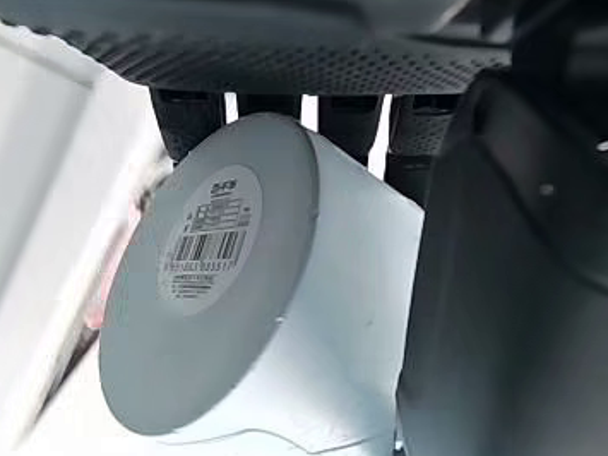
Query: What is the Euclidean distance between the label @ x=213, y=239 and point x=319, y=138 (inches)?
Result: 1.1 in or so.
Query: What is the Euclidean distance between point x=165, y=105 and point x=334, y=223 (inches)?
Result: 2.4 in or so.
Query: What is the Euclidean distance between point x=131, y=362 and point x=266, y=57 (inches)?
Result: 2.5 in or so.
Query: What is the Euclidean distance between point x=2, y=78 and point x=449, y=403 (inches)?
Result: 16.7 in or so.
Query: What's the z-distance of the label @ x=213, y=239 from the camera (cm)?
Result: 10.1 cm, roughly.
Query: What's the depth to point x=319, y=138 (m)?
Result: Maybe 0.100 m.
